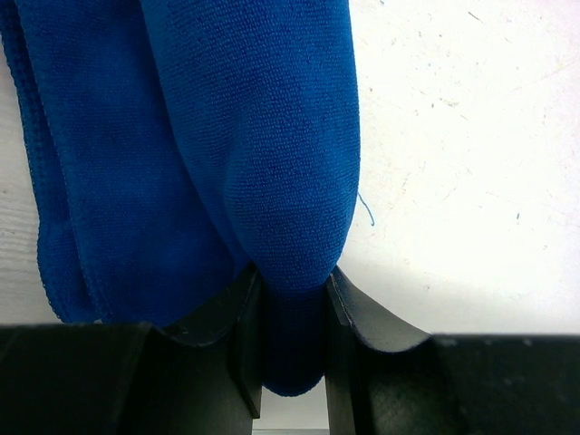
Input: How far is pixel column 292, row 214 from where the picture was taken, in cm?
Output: 11.2
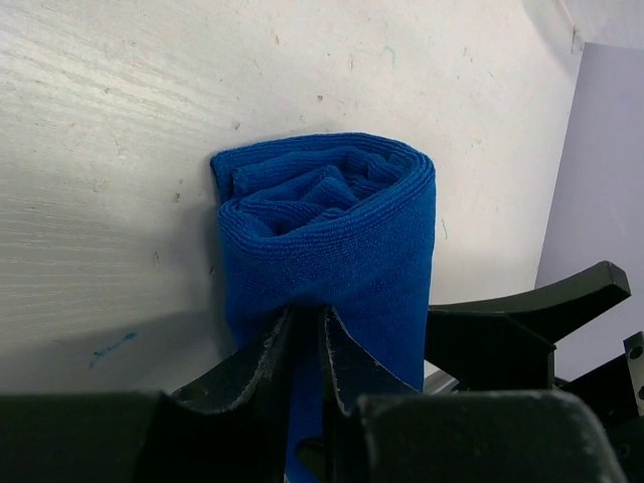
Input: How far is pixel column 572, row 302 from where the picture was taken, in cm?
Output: 17.8
